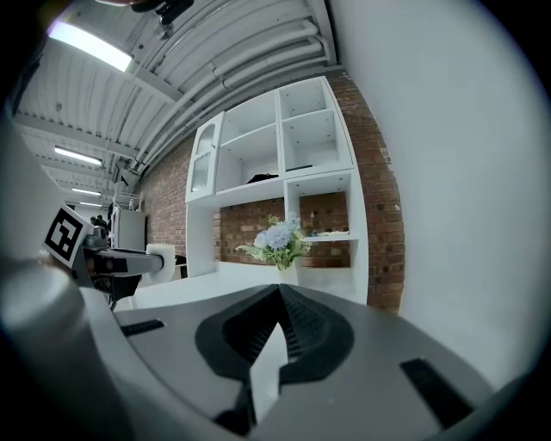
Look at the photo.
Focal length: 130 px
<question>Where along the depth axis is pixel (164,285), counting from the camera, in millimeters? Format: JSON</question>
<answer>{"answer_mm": 543}</answer>
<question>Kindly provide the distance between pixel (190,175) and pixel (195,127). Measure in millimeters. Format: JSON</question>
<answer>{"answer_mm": 1353}</answer>
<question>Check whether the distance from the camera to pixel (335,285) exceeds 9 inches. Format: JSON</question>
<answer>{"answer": true}</answer>
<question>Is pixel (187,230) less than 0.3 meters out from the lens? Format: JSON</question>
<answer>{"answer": false}</answer>
